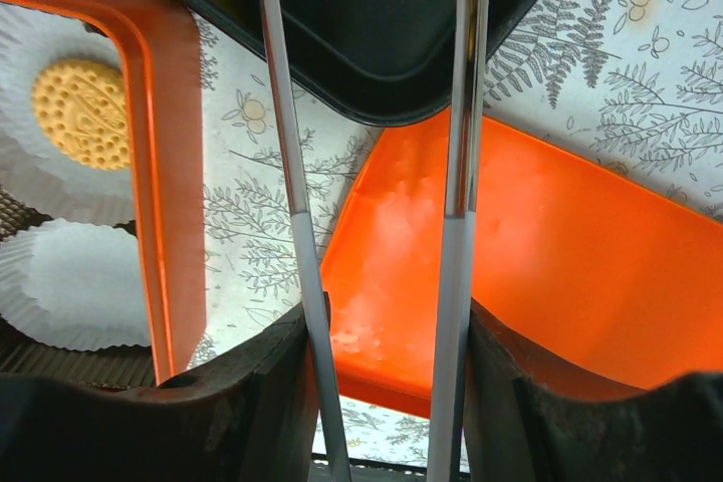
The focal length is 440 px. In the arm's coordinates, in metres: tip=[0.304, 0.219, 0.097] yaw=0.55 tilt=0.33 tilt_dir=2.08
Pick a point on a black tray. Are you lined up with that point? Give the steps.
Black tray: pixel (368, 45)
Spot straight below the gripper: (388, 189)
Gap right in the picture ~ -0.008 m
Gap up in the picture ~ 0.069 m
Picture right, in the arm's axes = (cos(yaw), sin(yaw)) = (cos(0.55), sin(0.55)) = (0.853, 0.523)
Picture up, in the arm's axes = (-sin(yaw), cos(yaw)) = (-0.523, 0.853)
Move = gap right * picture right + gap up * picture up = -0.008 * (0.853, 0.523) + 0.069 * (-0.523, 0.853) = (-0.043, 0.055) m
Target = tip + move = (0.304, 0.219) + (-0.043, 0.055) = (0.261, 0.274) m
Distance to move = sqrt((-0.043)**2 + 0.055**2) = 0.070 m
Lined up (within 0.02 m)? 0.070 >= 0.02, so no
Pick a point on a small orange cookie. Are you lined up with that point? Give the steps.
Small orange cookie: pixel (78, 89)
Spot straight below the gripper: (388, 189)
Gap right in the picture ~ -0.131 m
Gap up in the picture ~ 0.056 m
Picture right, in the arm's axes = (cos(yaw), sin(yaw)) = (cos(0.55), sin(0.55)) = (0.853, 0.523)
Picture up, in the arm's axes = (-sin(yaw), cos(yaw)) = (-0.523, 0.853)
Move = gap right * picture right + gap up * picture up = -0.131 * (0.853, 0.523) + 0.056 * (-0.523, 0.853) = (-0.141, -0.021) m
Target = tip + move = (0.304, 0.219) + (-0.141, -0.021) = (0.163, 0.198) m
Distance to move = sqrt((-0.141)**2 + (-0.021)**2) = 0.143 m
Lined up (within 0.02 m)? 0.143 >= 0.02, so no
